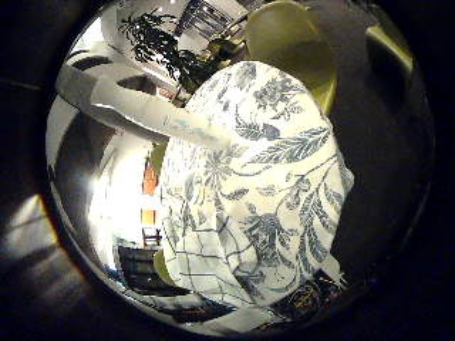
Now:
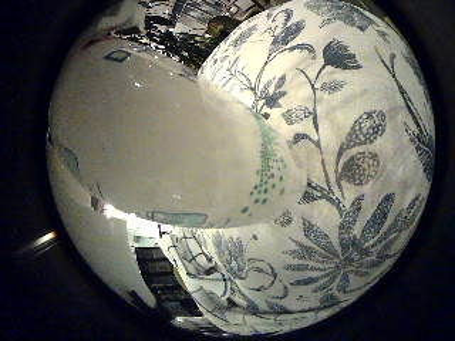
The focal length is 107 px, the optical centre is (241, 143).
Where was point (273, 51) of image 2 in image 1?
[215, 101]
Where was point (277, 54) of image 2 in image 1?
[216, 103]
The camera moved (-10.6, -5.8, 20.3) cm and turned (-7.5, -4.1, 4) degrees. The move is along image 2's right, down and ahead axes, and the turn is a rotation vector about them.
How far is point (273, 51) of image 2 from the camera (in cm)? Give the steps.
Same point in image 1: (215, 101)
Lens distortion: too large to triangulate
Estimated depth ≈ 9.7 cm
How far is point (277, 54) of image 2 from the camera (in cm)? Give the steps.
Same point in image 1: (216, 103)
Lens distortion: too large to triangulate
Estimated depth ≈ 9.2 cm
